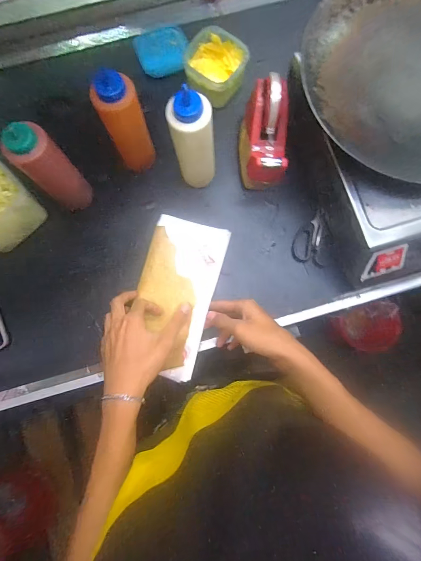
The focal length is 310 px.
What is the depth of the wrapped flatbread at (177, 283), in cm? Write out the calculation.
Edges: (205, 225), (163, 377)
True size ≈ 26.5 cm
Apparent size = √((205 − 163)² + (377 − 225)²) = 158 px
Depth = focal length × true size / apparent size = 310 × 26.5 / 158 = 52.0 cm
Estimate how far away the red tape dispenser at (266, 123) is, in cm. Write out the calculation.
Edges: (263, 78), (263, 189)
True size ≈ 19.0 cm
Apparent size = 189 − 78 = 111 px
Depth = focal length × true size / apparent size = 310 × 19.0 / 111 = 53.1 cm
